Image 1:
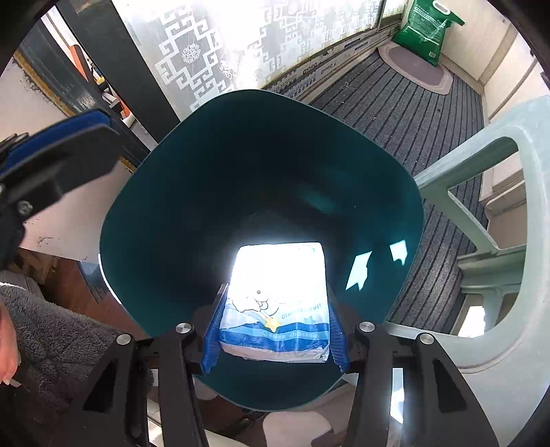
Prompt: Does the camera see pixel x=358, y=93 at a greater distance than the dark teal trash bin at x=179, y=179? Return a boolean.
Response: true

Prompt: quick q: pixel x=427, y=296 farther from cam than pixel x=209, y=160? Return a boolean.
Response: true

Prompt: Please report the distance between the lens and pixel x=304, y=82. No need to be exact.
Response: Somewhere near 0.42 m.

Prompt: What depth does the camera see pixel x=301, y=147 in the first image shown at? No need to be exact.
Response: Estimated at 0.20 m.

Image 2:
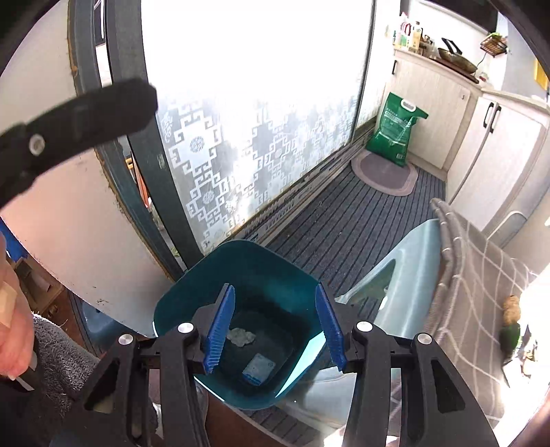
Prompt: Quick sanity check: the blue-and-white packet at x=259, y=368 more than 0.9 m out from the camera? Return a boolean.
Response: false

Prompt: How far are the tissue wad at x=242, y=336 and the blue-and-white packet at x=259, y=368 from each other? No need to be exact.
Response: Around 0.09 m.

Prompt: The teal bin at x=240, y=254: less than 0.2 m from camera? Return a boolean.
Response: false

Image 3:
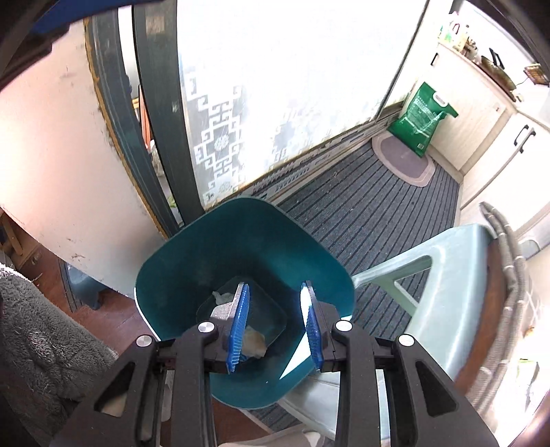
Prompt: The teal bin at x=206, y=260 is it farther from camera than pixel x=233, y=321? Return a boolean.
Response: true

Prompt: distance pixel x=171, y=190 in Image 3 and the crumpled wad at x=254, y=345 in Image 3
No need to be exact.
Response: Straight line: 0.35 m.

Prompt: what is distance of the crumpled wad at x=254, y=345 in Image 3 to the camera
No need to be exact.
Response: Approximately 0.41 m.

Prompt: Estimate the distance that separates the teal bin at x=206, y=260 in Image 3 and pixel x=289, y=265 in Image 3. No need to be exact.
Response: Roughly 0.14 m.

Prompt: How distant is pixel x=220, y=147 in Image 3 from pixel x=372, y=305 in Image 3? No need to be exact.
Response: I'd say 0.55 m.

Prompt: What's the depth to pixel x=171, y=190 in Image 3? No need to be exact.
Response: Maybe 0.31 m.

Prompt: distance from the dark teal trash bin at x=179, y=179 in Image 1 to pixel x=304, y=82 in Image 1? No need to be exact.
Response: It comes to 0.42 m.

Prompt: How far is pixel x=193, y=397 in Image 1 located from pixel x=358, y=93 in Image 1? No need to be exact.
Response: I'd say 0.72 m.

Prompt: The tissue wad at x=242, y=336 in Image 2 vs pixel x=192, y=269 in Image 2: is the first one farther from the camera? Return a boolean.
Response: true

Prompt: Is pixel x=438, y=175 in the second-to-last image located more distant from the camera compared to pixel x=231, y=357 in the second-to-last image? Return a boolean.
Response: true

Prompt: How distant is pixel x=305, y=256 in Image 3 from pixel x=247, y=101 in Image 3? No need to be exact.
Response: ~0.26 m

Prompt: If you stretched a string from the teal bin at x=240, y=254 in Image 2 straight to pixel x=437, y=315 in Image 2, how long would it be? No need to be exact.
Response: My estimate is 0.31 m.

